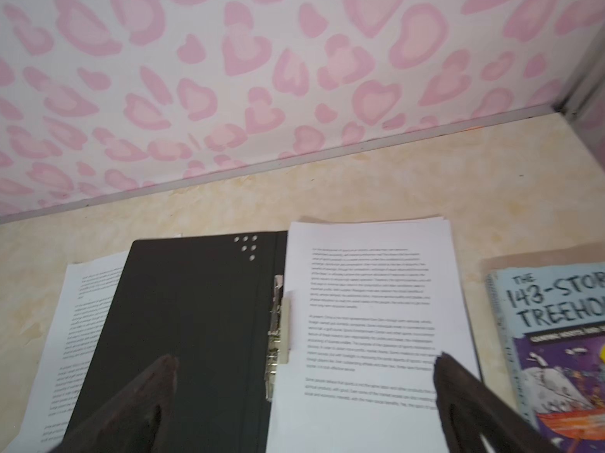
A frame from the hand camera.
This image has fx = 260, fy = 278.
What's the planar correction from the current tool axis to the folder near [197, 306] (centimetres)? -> 14.4 centimetres left, 17.7 centimetres down
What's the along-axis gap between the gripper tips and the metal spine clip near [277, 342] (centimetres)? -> 16.3 centimetres
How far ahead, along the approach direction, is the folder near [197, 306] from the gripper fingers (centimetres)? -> 21.6 centimetres
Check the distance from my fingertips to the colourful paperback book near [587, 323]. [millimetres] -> 311 millimetres
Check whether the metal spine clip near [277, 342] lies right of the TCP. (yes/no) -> no
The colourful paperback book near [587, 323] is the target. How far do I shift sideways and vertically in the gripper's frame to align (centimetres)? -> 27.1 centimetres right, 10.3 centimetres down
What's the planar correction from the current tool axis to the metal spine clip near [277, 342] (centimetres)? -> 2.8 centimetres left, 18.2 centimetres down
